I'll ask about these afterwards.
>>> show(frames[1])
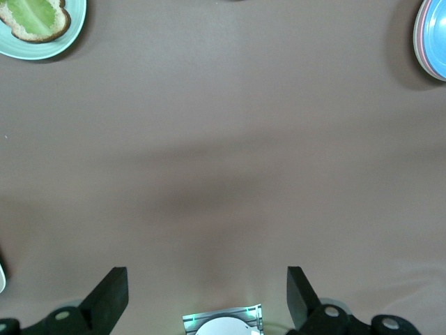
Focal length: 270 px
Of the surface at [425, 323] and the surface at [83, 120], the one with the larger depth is the surface at [425, 323].
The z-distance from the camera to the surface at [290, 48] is 48.9cm.
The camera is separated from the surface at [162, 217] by 56.7cm.
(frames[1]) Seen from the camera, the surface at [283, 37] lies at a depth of 48.2cm.
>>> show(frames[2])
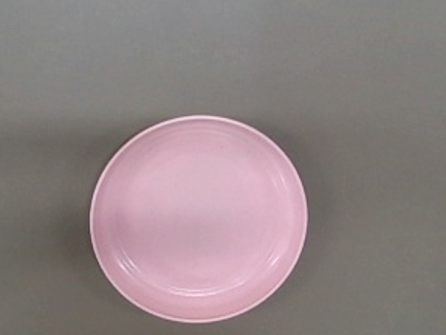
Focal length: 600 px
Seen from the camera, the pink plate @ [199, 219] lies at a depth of 57.1cm.
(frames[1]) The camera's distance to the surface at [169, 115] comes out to 50.4cm.
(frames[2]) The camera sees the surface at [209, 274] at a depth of 58.4cm.
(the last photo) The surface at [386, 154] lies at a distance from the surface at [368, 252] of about 9.9cm.
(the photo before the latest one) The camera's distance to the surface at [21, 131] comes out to 48.8cm.
